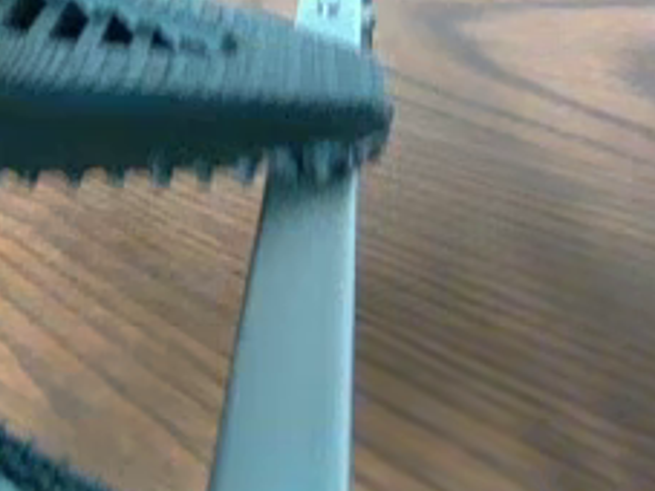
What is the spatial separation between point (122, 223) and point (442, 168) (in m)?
0.135

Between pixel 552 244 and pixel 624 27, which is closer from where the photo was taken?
pixel 552 244

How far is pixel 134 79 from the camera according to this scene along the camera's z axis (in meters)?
0.081

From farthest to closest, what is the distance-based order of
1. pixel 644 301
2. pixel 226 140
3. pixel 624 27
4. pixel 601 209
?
1. pixel 624 27
2. pixel 601 209
3. pixel 644 301
4. pixel 226 140

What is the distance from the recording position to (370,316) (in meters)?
0.350

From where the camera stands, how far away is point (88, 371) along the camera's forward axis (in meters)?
0.357

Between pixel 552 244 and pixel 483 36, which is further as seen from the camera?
pixel 483 36

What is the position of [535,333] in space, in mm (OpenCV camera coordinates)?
(69, 31, 335)

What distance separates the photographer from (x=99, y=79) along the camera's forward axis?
0.079m

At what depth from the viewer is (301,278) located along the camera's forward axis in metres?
0.080

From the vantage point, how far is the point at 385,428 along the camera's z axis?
321mm

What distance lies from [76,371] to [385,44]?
7.91 inches

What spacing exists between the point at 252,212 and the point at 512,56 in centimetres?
12.8

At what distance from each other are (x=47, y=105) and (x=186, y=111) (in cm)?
1.3

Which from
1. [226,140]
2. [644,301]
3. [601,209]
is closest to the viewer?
[226,140]

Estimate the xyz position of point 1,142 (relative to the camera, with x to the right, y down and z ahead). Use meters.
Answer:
(-0.026, -0.008, 0.072)

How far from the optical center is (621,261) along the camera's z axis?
1.140ft

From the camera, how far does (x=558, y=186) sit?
0.372 metres

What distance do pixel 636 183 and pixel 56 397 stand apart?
23.1 cm

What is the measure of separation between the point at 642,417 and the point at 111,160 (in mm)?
267

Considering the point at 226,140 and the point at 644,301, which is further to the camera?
the point at 644,301

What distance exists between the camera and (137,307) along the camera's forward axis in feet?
1.220

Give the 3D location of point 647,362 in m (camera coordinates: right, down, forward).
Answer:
(0.101, 0.038, 0.323)
